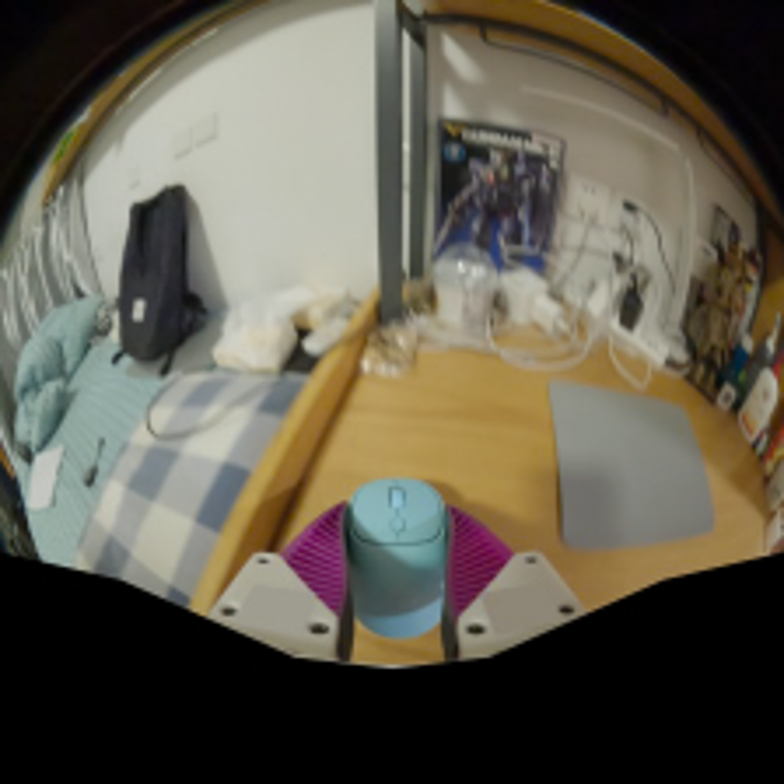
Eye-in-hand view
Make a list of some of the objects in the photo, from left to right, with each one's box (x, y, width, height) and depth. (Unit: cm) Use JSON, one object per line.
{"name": "blue plaid blanket", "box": [77, 371, 227, 235], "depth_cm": 27.5}
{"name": "black backpack", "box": [112, 186, 94, 188], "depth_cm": 57.8}
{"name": "white plastic bag", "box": [214, 298, 84, 73], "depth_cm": 50.0}
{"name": "model kit box", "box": [434, 119, 130, 151], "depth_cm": 35.8}
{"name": "white cable", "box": [486, 290, 116, 81], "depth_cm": 37.3}
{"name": "black power adapter", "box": [620, 273, 24, 59], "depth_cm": 34.5}

